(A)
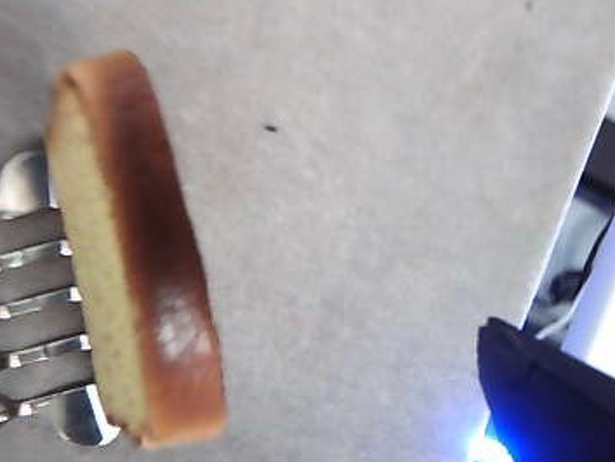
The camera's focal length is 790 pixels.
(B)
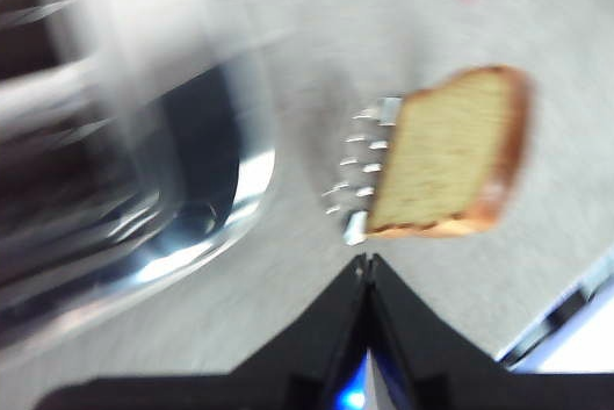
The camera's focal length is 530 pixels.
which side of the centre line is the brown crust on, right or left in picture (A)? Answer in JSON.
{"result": "left"}
